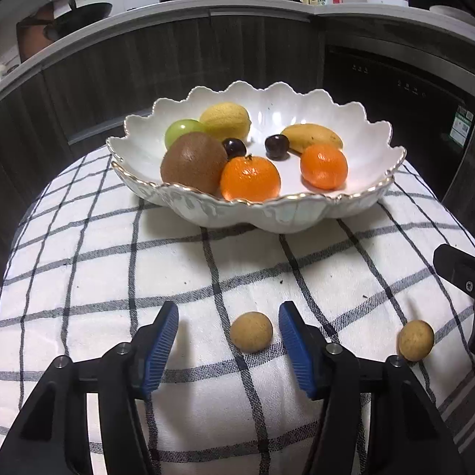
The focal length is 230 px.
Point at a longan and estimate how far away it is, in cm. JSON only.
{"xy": [251, 331], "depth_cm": 11.2}
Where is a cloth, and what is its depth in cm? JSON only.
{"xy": [103, 278], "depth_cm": 15.9}
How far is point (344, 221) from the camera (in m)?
0.18
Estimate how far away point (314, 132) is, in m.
0.21
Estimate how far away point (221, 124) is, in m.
0.23
